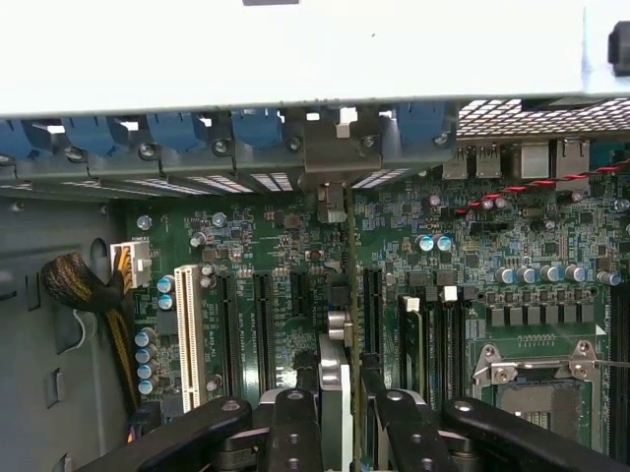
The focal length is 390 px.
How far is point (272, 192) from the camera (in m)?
0.21
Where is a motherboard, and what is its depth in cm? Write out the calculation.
Pixel: (482, 299)
Edges: (135, 307), (609, 312)
Span in the image = sqrt((609 - 135)**2 + (312 - 307)**2) = 474 px
True span ~ 27.2 cm
Distance from the camera = focal length * true span / span in the image = 390 * 27.2 / 474 = 22.4 cm
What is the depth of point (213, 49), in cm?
6.5
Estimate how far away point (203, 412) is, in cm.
9.9
